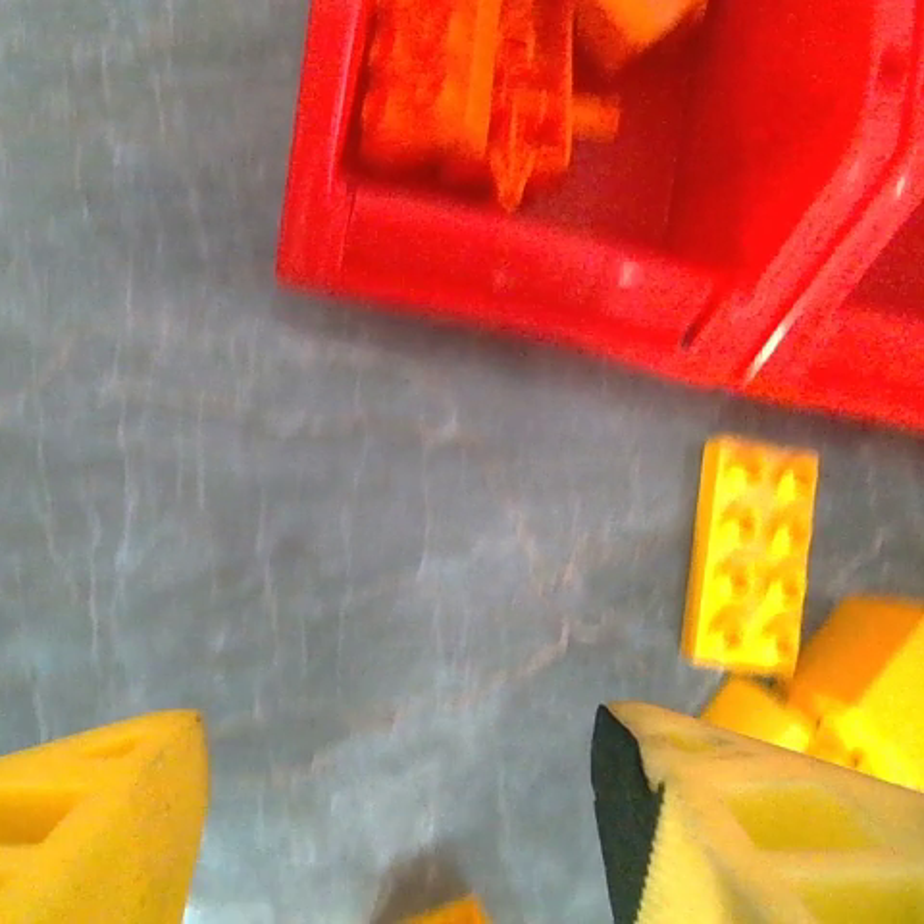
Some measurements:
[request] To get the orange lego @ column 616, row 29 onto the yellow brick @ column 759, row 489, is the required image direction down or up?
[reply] down
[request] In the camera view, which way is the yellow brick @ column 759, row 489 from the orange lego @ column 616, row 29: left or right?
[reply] right
